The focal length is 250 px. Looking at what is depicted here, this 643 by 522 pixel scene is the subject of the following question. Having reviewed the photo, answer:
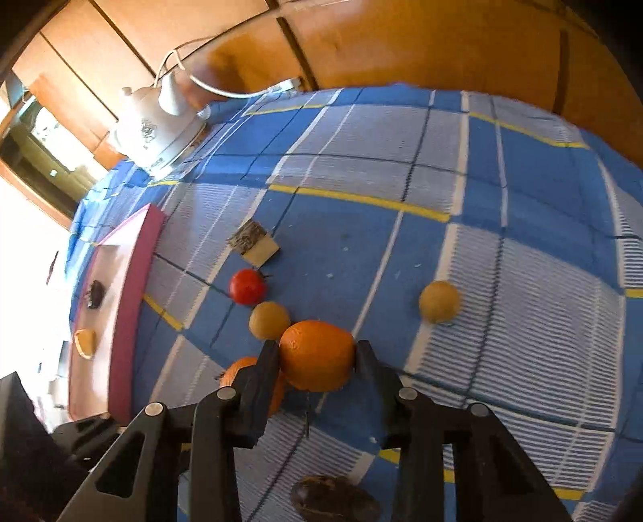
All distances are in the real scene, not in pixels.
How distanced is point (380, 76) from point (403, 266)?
0.307 metres

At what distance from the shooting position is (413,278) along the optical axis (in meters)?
0.145

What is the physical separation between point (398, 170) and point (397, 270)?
0.300ft

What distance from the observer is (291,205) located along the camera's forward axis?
0.204 metres

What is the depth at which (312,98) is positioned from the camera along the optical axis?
28.4cm

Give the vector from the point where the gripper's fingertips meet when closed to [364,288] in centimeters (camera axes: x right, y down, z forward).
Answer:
(2.9, -3.2, 2.5)

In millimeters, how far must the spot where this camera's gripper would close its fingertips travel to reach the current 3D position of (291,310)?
43

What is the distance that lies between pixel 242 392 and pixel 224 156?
303 mm

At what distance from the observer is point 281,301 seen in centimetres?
17.0

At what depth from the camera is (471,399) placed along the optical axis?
0.105m

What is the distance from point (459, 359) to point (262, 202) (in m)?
0.202

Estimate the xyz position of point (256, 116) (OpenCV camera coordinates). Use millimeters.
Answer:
(-92, -253, 313)

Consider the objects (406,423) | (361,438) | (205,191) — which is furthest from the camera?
(205,191)

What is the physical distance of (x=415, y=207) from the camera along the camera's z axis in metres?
0.164

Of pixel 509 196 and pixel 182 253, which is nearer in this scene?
pixel 509 196

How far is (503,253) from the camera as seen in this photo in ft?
0.419

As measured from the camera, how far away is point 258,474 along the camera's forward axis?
121 mm

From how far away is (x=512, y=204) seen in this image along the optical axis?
136 millimetres

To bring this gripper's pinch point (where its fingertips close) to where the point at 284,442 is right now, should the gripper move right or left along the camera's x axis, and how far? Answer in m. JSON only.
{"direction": "left", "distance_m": 0.021}

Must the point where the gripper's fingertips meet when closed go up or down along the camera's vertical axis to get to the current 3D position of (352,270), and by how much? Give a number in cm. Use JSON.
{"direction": "up", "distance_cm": 4.3}

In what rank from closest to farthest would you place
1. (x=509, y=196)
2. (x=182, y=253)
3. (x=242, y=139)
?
(x=509, y=196) → (x=182, y=253) → (x=242, y=139)

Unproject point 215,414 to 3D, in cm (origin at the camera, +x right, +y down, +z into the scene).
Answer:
(-3.2, 4.2, 6.4)

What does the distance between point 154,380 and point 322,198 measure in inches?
8.69

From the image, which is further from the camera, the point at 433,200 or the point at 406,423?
the point at 433,200

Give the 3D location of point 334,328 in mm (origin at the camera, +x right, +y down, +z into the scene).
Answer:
(8, 23, 117)

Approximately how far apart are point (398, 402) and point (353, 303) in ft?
0.278

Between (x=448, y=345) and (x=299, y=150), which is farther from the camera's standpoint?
(x=299, y=150)
